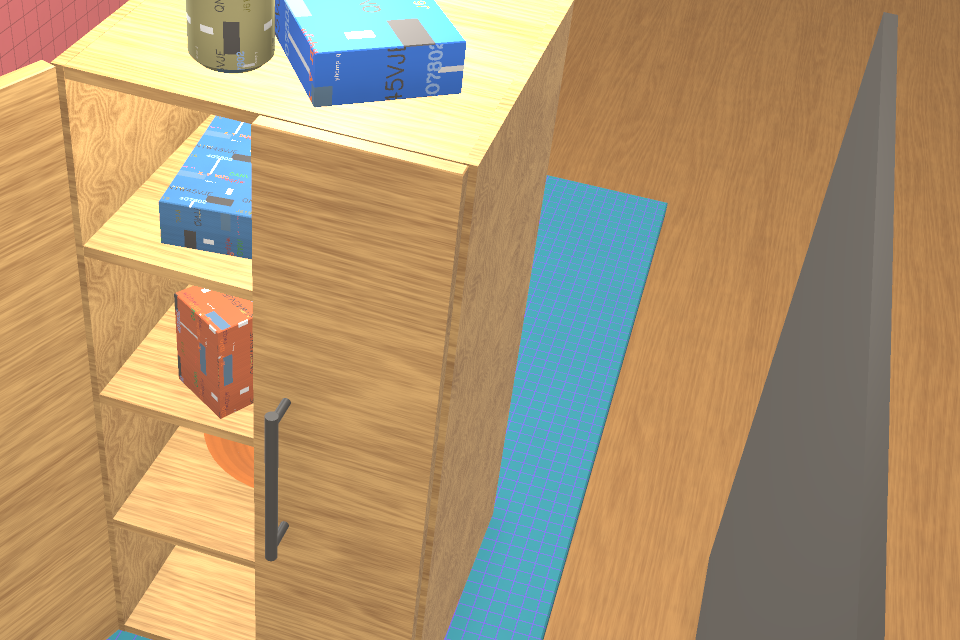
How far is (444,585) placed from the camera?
125.4 centimetres

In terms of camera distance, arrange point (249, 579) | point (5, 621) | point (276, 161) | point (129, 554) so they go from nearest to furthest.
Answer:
point (276, 161) → point (5, 621) → point (129, 554) → point (249, 579)

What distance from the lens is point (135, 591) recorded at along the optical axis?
4.350ft

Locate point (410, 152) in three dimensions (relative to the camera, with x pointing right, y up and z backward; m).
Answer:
(-0.048, 0.115, -0.882)

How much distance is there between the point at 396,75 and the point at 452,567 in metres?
0.551

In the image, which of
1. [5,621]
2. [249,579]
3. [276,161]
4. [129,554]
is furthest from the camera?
[249,579]

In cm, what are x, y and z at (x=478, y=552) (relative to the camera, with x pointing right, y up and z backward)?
(-0.2, -26.3, -145.8)

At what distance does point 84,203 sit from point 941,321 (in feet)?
8.760

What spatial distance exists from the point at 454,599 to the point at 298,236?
562 mm

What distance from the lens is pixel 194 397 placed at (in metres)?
1.132

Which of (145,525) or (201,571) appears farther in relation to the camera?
(201,571)

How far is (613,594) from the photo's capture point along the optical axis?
7.991 ft

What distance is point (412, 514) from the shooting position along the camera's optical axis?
107.7 centimetres

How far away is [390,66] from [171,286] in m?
0.404

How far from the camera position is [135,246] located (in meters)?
1.030

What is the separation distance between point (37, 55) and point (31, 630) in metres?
0.749

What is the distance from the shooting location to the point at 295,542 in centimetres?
114.1

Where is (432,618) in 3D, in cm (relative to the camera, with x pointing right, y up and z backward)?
(-4.5, -28.5, -123.1)

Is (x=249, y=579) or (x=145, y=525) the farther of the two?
(x=249, y=579)

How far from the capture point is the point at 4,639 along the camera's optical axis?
3.839 ft

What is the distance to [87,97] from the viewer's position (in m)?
0.970

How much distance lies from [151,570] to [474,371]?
0.484 meters

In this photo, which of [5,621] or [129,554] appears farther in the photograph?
[129,554]
